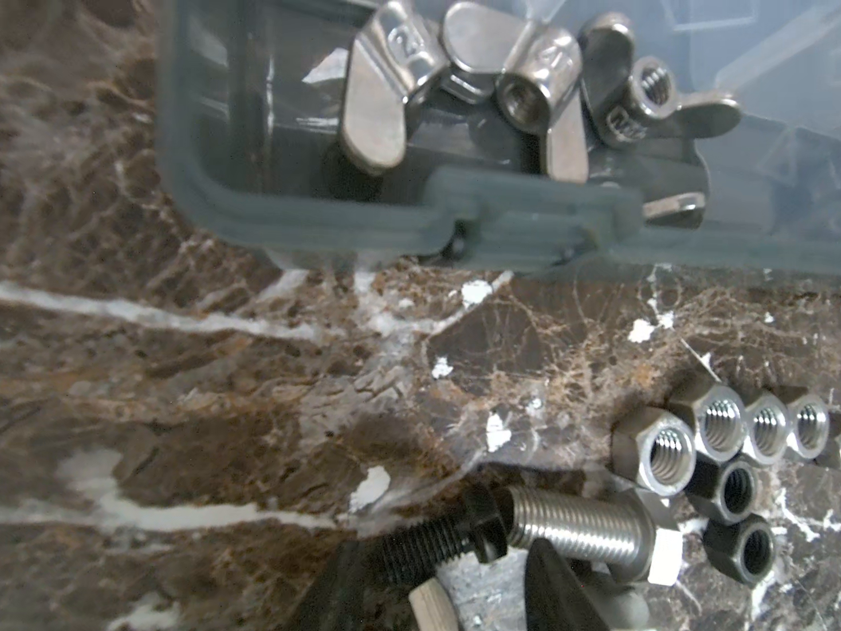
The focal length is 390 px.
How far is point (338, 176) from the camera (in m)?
0.10
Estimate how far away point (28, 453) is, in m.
0.08
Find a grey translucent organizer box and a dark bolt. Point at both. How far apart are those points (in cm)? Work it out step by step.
Grey translucent organizer box: pixel (258, 175), depth ≈ 9.2 cm
Dark bolt: pixel (468, 528), depth ≈ 9.7 cm
Offset across the image ≈ 9.5 cm
Depth offset = 9.7 - 9.2 = 0.5 cm
Total distance = sqrt(offset across the image^2 + depth offset^2) = sqrt(9.5^2 + 0.5^2) = 9.5 cm
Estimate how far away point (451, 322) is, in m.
0.11
